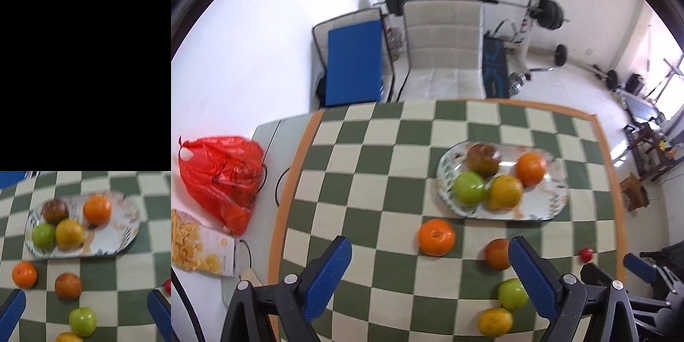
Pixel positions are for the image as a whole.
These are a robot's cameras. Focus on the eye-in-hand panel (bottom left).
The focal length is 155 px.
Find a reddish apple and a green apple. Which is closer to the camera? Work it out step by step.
Reddish apple: pixel (68, 285), depth ≈ 28.5 cm
Green apple: pixel (82, 321), depth ≈ 25.7 cm
Comparison: 25.7 < 28.5
Closer: green apple
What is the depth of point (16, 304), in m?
0.093
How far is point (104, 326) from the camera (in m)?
0.291
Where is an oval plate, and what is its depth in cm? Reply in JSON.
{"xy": [119, 237], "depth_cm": 33.4}
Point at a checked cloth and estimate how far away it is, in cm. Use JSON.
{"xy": [99, 267], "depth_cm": 33.4}
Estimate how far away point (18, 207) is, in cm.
45.4
